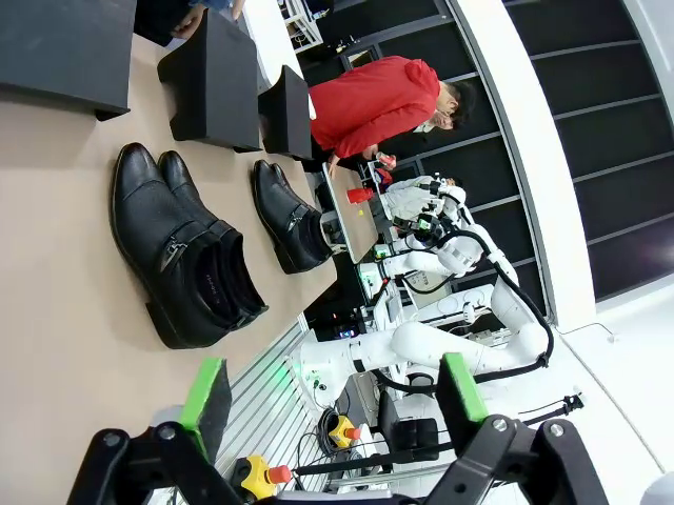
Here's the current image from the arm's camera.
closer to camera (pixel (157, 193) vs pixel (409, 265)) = Pixel (157, 193)
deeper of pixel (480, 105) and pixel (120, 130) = Pixel (480, 105)
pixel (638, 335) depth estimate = 123.4 in
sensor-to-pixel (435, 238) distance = 46.8 in
